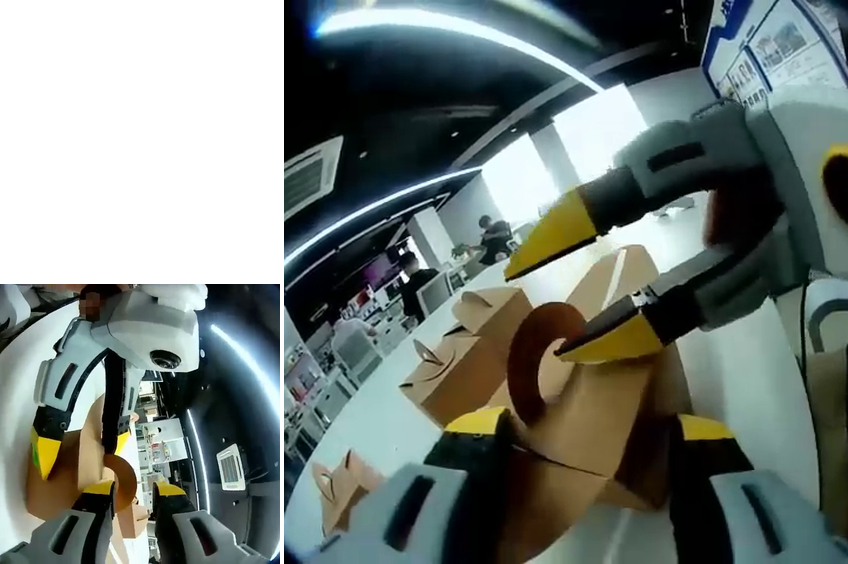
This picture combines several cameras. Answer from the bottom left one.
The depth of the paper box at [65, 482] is 84 millimeters.
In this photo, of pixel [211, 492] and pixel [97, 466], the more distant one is pixel [211, 492].
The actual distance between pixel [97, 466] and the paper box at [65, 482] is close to 40 millimeters.
